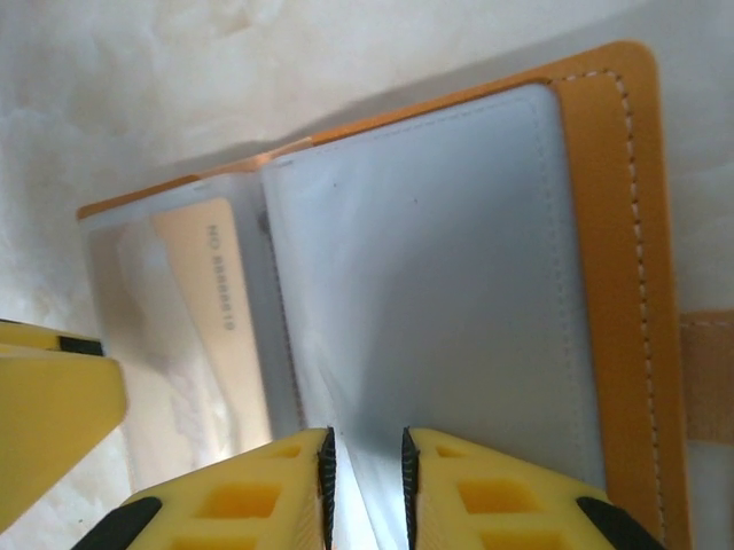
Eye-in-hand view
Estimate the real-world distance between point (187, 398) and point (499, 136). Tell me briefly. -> My estimate is 9.7 cm.
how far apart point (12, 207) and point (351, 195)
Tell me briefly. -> Somewhere around 17.2 cm.
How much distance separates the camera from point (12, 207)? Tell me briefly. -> It's roughly 18.3 cm from the lens.
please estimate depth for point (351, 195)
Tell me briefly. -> I'd say 8.7 cm.
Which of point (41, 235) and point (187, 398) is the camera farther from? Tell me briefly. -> That would be point (41, 235).
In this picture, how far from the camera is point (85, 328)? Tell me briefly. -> Point (85, 328) sits about 16.8 cm away.
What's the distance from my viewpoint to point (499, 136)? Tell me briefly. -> 7.3 cm or so.
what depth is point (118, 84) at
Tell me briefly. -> Looks like 13.4 cm.
